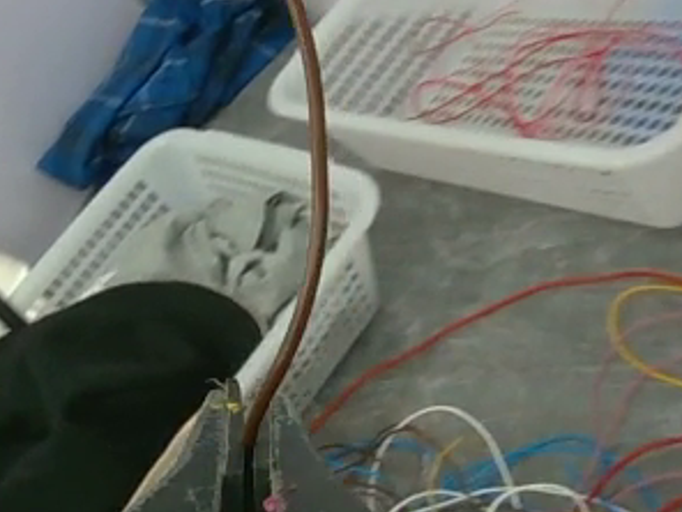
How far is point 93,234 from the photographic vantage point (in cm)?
70.9

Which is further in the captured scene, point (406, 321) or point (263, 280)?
point (406, 321)

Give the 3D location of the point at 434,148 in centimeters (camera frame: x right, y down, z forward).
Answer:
(6.2, -7.2, 62.2)

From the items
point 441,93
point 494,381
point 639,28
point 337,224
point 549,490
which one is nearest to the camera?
point 549,490

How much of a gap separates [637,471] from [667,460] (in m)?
0.017

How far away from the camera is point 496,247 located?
640mm

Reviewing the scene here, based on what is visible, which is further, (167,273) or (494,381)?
(167,273)

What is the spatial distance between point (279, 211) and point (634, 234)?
0.776ft

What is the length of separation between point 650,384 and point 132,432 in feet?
0.975

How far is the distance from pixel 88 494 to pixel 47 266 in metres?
0.251

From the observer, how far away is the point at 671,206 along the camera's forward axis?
53.6 centimetres

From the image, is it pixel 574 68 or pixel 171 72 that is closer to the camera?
pixel 574 68

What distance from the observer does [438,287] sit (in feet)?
2.106

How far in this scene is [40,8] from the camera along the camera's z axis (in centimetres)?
94.7

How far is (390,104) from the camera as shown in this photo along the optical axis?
76.1 cm

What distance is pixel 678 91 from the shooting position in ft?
2.071

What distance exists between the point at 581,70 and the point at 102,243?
0.392 metres

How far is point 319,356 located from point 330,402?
4.0 cm

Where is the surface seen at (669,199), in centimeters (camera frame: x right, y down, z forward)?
(18.5, -3.1, 52.7)

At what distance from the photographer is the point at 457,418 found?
568 millimetres

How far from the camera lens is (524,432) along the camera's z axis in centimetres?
54.0

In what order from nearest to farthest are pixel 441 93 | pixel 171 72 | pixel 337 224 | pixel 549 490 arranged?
1. pixel 549 490
2. pixel 337 224
3. pixel 441 93
4. pixel 171 72

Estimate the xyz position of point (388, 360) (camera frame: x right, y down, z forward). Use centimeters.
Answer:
(3.1, 7.2, 61.9)
